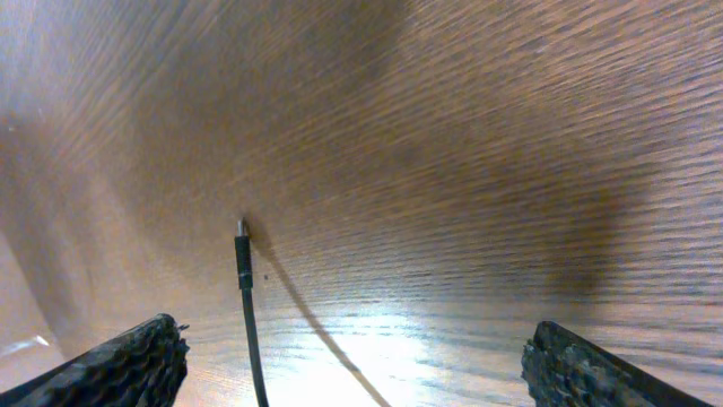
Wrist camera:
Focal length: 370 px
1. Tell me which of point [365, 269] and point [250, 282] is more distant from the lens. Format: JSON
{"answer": "point [250, 282]"}
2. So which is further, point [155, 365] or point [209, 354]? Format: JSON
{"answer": "point [209, 354]"}
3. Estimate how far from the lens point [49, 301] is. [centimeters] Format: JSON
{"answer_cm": 60.2}
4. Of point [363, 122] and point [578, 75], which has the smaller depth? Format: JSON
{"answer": "point [578, 75]"}
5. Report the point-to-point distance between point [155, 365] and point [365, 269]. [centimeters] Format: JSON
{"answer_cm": 8.0}
